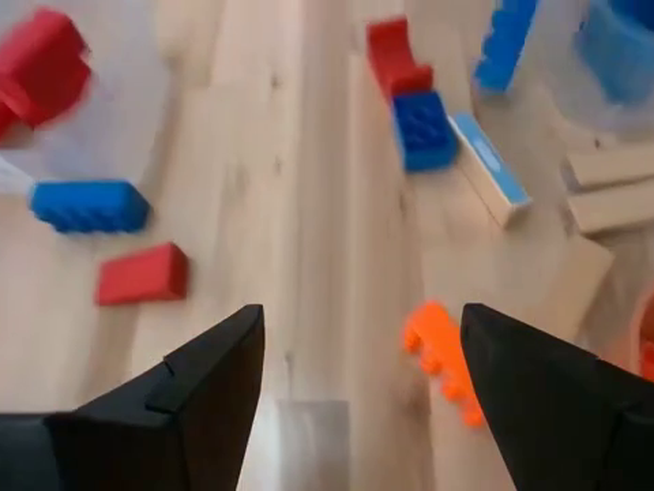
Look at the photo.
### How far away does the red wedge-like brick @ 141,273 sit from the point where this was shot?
0.265 meters.

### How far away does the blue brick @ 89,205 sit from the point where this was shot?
0.272 meters.

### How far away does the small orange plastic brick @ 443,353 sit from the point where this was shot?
0.217 meters.

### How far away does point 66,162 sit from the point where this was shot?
0.284 meters.

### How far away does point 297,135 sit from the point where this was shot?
0.320 meters.

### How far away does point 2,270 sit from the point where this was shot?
0.293 meters.

